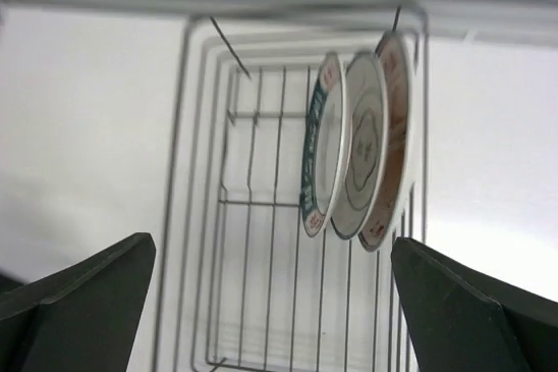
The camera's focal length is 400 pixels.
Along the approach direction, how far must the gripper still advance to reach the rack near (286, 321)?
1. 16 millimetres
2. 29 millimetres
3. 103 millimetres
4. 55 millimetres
3
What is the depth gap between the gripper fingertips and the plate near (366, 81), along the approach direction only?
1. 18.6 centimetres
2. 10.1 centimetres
1
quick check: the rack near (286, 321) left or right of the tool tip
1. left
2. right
2
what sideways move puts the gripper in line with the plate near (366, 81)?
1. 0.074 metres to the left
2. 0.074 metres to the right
2
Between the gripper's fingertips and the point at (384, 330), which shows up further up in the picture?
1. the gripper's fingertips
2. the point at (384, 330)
1
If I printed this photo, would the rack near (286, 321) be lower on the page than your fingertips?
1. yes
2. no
1
